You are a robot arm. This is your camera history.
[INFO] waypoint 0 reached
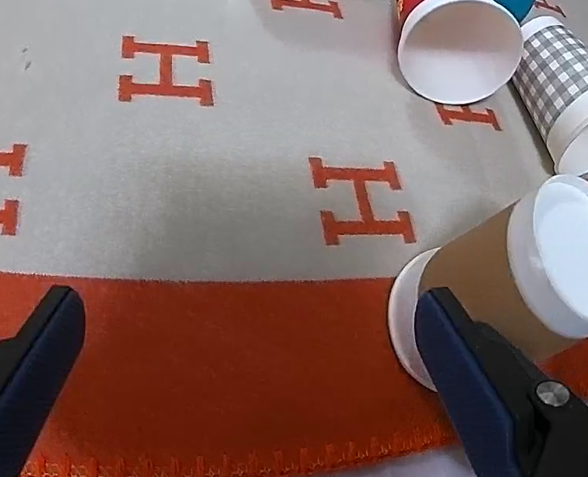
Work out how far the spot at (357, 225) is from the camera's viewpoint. ~21.3 centimetres
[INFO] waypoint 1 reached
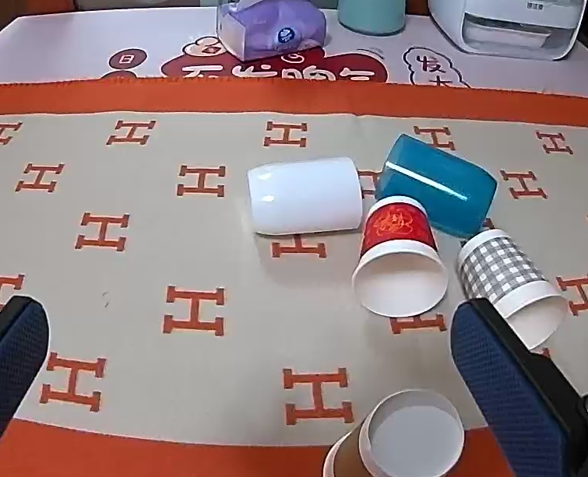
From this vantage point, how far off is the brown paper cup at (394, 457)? ~22.1 centimetres
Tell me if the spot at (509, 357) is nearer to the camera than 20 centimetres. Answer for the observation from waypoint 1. yep
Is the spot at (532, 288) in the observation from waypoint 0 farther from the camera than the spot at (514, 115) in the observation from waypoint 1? nope
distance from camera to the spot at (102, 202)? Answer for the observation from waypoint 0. ~18.4 centimetres
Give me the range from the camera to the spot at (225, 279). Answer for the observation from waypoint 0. ~18.7 centimetres
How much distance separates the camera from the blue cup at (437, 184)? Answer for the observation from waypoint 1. ~40.5 centimetres
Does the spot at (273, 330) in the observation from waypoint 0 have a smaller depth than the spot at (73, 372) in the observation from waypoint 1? yep
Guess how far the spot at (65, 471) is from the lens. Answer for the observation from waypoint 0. ~14.1 centimetres
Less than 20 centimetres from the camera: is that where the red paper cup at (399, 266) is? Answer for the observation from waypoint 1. nope
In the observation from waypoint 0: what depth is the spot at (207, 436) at ~16.1 centimetres
